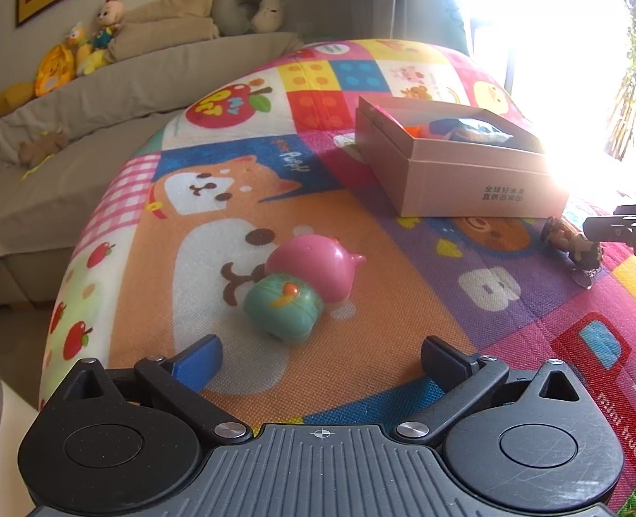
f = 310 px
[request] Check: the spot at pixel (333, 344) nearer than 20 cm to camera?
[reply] Yes
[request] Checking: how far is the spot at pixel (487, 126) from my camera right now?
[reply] Roughly 29.4 cm from the viewpoint.
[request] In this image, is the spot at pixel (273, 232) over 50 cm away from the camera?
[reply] No
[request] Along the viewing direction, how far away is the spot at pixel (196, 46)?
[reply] About 91.3 cm.
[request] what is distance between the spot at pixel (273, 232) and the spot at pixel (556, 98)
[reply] The distance is about 274.1 cm.
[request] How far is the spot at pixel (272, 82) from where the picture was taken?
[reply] That's 46.0 cm.
